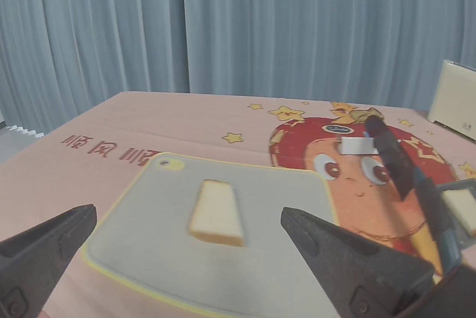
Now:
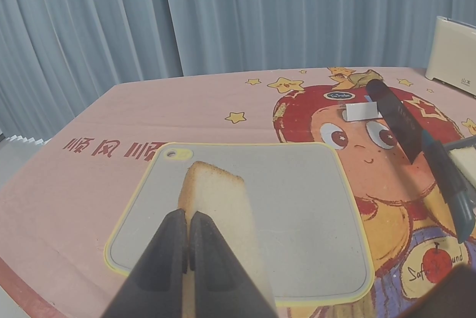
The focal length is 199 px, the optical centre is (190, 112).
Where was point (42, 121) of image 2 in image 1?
[45, 115]
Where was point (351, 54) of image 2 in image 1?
[357, 92]
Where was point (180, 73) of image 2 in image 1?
[187, 90]
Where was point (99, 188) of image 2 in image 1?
[89, 185]
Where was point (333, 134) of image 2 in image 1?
[327, 165]
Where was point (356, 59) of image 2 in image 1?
[361, 97]
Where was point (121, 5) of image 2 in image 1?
[139, 17]
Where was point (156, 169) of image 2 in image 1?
[147, 175]
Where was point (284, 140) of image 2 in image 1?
[277, 164]
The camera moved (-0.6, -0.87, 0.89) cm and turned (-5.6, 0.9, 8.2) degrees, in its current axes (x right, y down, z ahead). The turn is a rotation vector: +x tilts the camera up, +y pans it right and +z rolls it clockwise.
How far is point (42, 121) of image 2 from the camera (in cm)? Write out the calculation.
Match in image 1: (45, 115)
Lens distortion: too large to triangulate
Depth ≈ 178.6 cm
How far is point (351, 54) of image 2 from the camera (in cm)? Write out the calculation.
Match in image 1: (357, 92)
Lens distortion: too large to triangulate
Depth ≈ 81.4 cm
